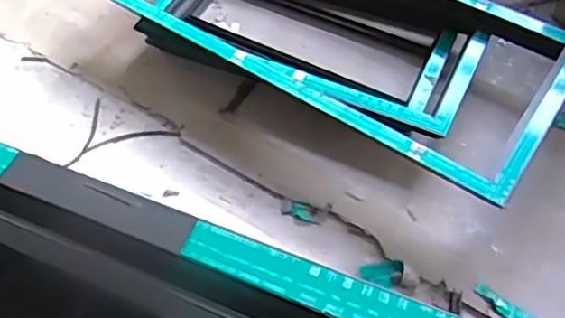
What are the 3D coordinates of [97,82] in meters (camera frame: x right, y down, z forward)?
(-0.594, -0.251, 2.072)

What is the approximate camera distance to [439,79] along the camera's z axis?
5.968 ft

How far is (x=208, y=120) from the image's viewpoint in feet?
6.282

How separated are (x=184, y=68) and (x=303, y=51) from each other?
15.43 inches

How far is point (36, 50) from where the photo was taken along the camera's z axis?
225.6 centimetres

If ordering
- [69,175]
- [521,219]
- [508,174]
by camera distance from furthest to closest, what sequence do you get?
[521,219], [508,174], [69,175]

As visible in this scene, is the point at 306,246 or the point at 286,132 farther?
the point at 286,132

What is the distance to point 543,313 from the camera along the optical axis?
1489 mm

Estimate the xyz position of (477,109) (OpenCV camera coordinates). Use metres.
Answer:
(0.571, -0.145, 1.820)

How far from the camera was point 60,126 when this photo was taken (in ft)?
6.570

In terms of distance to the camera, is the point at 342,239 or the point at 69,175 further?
the point at 342,239

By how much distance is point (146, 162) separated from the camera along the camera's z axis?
1.875m

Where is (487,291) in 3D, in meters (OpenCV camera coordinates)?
(0.485, 0.306, 1.516)

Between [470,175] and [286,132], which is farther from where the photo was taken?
[286,132]

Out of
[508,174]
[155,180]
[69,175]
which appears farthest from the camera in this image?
[155,180]

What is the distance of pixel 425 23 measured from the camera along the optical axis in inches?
78.04

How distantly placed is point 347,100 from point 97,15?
1.099 meters

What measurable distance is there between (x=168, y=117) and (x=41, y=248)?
1273 millimetres

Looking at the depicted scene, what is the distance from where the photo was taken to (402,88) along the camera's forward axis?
77.08 inches

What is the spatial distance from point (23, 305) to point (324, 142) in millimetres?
855

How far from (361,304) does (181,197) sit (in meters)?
1.200

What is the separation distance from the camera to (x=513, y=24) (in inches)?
69.22

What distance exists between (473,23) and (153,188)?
3.431 ft
